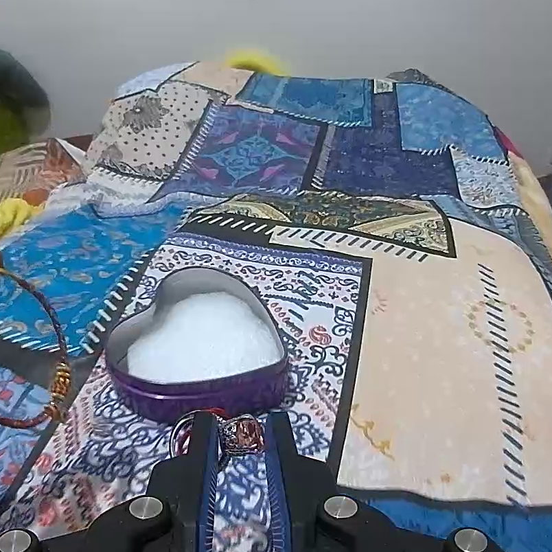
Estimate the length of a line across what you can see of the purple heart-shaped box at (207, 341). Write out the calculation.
Actual size: about 9.8 cm
Edge pixels: (105, 354), (280, 333)
Size in pixels = sqrt((280 - 105)^2 + (354 - 333)^2) = 176 px
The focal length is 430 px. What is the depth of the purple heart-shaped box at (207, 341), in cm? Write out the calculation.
Depth = focal length * actual size / size in pixels = 430 * 9.8 / 176 = 23.9 cm
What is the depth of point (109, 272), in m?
0.365
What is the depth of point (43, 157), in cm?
103.0
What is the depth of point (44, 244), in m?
0.388
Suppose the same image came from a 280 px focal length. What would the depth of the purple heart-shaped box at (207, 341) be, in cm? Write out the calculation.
Depth = focal length * actual size / size in pixels = 280 * 9.8 / 176 = 15.6 cm
